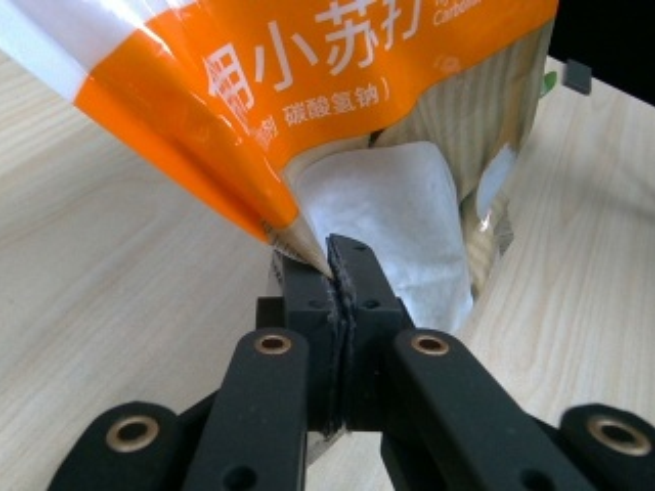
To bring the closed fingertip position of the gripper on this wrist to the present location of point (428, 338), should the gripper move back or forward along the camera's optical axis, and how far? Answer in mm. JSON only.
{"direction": "back", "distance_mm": 38}

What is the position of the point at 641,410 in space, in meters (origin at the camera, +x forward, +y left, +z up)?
(0.193, -0.127, -0.067)

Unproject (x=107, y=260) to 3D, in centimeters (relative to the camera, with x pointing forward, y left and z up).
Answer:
(16.3, 8.4, -0.6)

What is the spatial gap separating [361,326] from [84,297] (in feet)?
0.381

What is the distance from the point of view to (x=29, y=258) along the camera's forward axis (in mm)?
154

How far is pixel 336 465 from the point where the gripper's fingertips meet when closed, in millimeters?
71

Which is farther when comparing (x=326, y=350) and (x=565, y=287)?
(x=565, y=287)

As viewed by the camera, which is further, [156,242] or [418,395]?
[156,242]

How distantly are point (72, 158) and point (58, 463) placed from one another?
126mm

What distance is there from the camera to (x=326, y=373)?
0.274 feet

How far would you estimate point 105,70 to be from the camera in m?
0.058

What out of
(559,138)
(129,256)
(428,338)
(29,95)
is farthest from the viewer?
(559,138)

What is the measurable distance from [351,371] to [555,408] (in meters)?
0.135

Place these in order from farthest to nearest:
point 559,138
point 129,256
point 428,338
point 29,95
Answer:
point 559,138 > point 29,95 > point 129,256 > point 428,338

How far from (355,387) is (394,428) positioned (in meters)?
0.010

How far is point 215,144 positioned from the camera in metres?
0.069

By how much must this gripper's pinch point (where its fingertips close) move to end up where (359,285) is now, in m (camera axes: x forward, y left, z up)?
(-0.023, -0.008, -0.001)

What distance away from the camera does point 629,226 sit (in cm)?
26.8

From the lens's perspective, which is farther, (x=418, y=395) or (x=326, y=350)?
(x=326, y=350)

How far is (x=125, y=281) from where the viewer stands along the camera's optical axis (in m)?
0.160

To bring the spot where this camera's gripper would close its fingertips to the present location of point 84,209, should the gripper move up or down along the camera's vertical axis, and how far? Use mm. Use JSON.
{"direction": "up", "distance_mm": 22}

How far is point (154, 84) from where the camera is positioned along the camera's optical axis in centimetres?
6.1

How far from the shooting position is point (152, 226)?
0.177m

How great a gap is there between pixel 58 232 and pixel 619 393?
9.31 inches

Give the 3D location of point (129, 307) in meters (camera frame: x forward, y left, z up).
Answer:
(0.155, 0.072, -0.023)

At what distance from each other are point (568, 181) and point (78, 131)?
0.271 metres

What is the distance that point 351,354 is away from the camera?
83 millimetres
